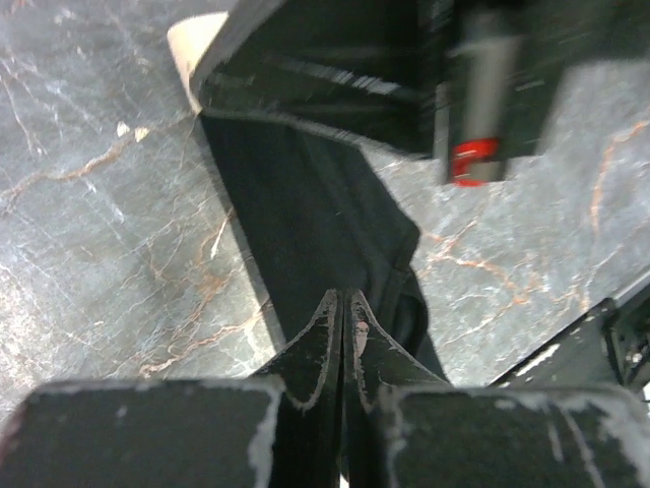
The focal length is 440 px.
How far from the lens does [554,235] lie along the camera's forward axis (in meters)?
0.311

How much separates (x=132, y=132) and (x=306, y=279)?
0.338 feet

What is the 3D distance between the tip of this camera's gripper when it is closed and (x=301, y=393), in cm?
8.1

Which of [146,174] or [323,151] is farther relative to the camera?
[323,151]

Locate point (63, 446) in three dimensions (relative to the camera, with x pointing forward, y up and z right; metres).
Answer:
(0.032, -0.014, -0.018)

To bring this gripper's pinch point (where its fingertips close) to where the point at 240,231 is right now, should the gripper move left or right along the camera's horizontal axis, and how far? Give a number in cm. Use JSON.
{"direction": "left", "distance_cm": 4.7}

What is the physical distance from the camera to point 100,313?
18.9 centimetres

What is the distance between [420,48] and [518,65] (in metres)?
0.035

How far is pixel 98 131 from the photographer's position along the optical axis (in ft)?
0.616

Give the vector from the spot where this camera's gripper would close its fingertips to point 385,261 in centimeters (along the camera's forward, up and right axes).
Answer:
(9.5, 0.9, 2.7)

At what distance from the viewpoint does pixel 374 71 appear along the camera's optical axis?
114mm

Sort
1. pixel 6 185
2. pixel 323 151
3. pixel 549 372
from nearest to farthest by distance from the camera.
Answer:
1. pixel 6 185
2. pixel 323 151
3. pixel 549 372

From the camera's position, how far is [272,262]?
218 mm

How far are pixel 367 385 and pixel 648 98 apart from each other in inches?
16.86

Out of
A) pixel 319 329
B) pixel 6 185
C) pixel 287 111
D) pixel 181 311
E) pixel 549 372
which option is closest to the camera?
pixel 319 329

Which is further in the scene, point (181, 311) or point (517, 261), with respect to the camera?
point (517, 261)

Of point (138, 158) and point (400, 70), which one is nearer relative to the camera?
point (400, 70)

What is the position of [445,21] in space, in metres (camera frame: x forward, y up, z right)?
(0.085, 0.044, 0.024)

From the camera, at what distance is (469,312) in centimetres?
27.6

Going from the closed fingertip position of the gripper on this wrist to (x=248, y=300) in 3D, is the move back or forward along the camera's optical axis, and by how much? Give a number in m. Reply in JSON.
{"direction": "forward", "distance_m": 0.067}

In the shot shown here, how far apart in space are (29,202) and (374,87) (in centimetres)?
14.5

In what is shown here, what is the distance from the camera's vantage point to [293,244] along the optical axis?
0.220 meters

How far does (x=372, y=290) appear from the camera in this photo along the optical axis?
239 mm

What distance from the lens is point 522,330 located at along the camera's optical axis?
11.72 inches

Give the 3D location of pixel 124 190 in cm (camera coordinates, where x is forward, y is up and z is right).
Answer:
(19.2, 2.3, -8.5)

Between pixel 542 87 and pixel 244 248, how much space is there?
0.158m

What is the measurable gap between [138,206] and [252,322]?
2.92 inches
